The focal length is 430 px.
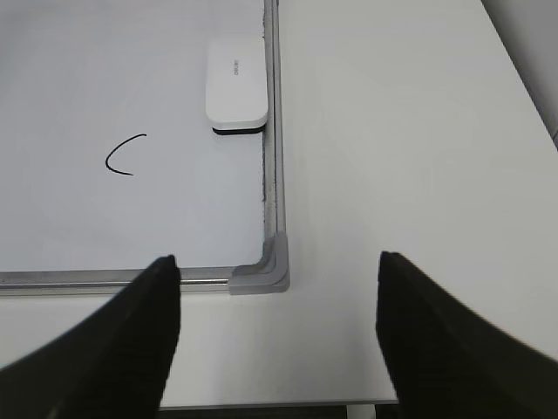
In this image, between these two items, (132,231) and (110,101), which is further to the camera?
(110,101)

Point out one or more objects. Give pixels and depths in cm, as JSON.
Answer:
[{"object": "eraser", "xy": [236, 85], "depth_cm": 45.1}, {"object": "blackboard", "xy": [272, 175], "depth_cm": 39.1}]

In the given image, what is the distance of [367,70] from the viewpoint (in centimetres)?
49.6

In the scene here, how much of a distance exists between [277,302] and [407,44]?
36.7cm

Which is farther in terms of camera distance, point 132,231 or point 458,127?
point 458,127

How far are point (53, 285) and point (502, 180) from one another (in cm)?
39.0

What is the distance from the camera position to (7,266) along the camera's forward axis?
13.47 inches

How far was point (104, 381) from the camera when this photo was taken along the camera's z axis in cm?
7.2

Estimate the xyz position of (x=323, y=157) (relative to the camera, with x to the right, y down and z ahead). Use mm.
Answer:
(42, -35, 416)

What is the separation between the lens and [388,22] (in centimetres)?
55.4

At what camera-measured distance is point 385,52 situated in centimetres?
51.5

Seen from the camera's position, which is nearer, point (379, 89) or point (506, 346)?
point (506, 346)

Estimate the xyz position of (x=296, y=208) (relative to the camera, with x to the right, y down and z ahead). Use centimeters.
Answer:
(1.3, 1.3, 38.0)

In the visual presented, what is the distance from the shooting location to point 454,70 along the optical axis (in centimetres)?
49.2

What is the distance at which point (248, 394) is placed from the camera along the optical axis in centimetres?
28.8

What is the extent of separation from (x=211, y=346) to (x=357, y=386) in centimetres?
10.5

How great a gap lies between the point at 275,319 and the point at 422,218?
0.154 meters

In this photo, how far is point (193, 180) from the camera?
1.284 feet
